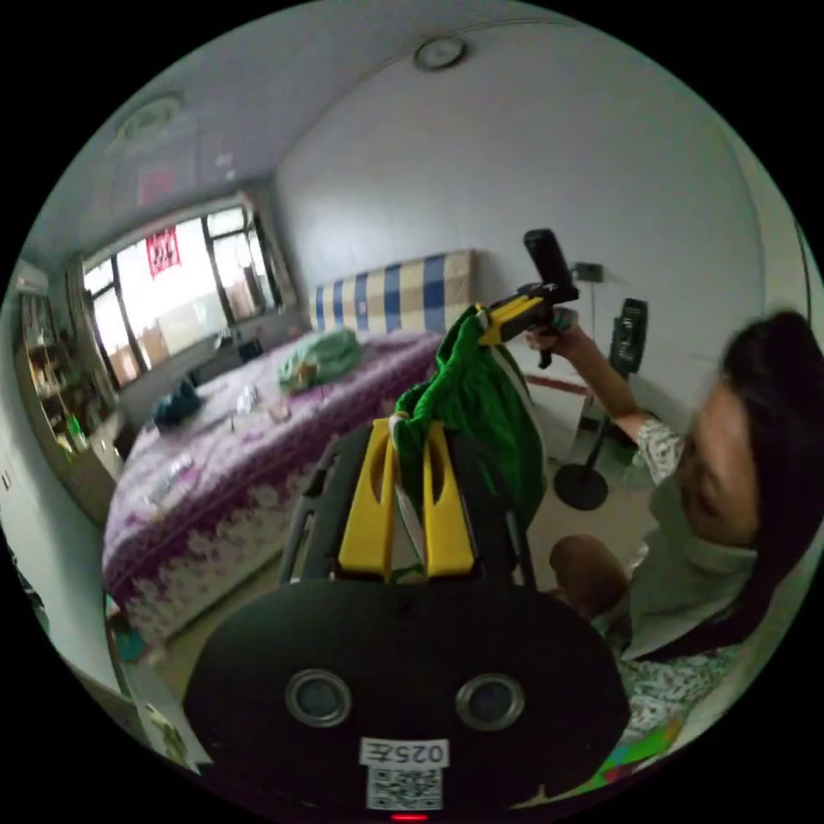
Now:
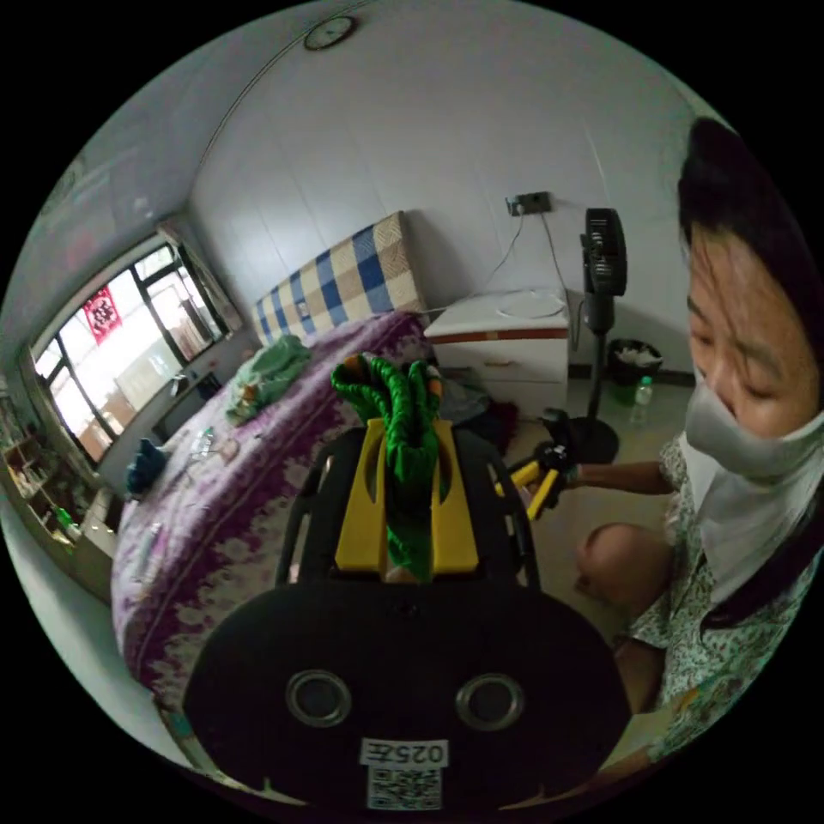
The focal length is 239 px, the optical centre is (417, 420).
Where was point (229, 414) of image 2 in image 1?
[282, 382]
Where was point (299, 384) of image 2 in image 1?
[353, 373]
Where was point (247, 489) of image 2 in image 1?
[293, 449]
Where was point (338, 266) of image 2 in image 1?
[405, 280]
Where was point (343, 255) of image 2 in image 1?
[413, 272]
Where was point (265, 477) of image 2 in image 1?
[312, 444]
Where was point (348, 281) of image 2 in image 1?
[411, 296]
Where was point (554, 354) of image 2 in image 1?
[571, 405]
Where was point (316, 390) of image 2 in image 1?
[370, 384]
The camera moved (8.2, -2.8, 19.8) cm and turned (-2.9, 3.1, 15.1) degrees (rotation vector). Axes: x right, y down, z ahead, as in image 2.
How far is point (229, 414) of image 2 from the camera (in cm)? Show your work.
In image 1: (282, 382)
Lens distortion: too large to triangulate
Estimated depth: about 104.7 cm
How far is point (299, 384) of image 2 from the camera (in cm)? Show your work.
In image 1: (353, 373)
Lens distortion: too large to triangulate
Estimated depth: about 109.5 cm
